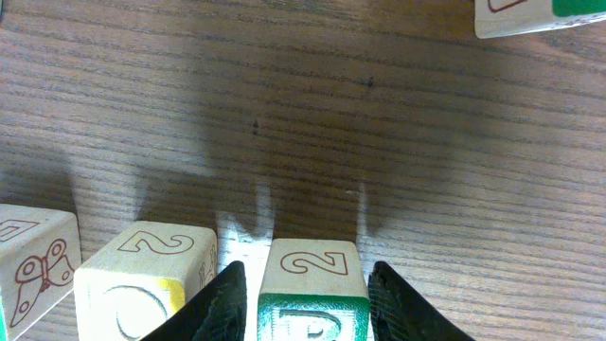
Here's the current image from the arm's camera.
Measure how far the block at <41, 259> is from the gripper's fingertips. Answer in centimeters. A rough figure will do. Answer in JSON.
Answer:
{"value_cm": 8}
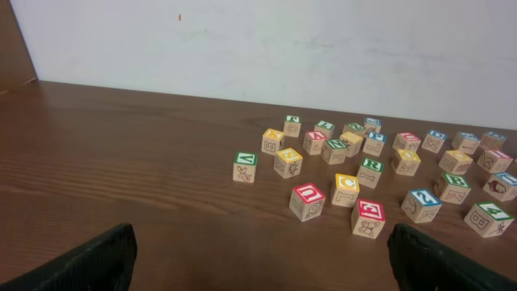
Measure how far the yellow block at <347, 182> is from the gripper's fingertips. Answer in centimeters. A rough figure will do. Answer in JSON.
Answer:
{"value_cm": 27}
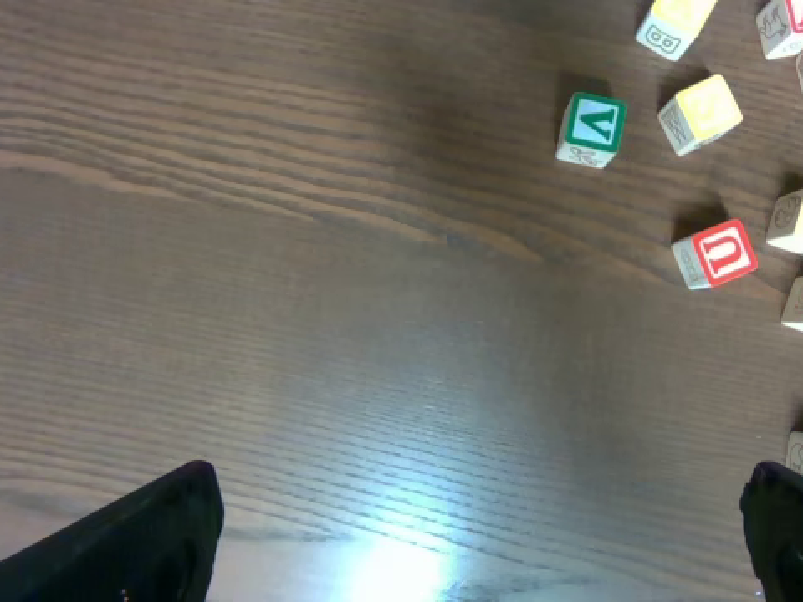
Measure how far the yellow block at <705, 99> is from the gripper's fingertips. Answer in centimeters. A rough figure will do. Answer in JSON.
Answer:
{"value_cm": 28}
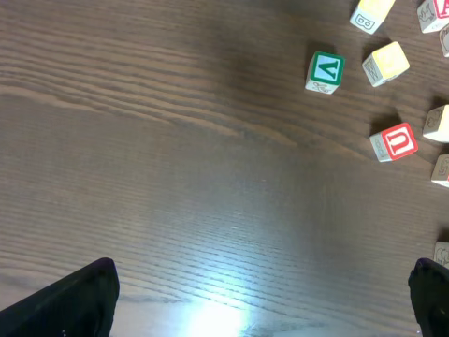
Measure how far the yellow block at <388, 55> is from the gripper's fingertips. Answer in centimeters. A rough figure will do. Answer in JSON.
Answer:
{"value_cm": 28}
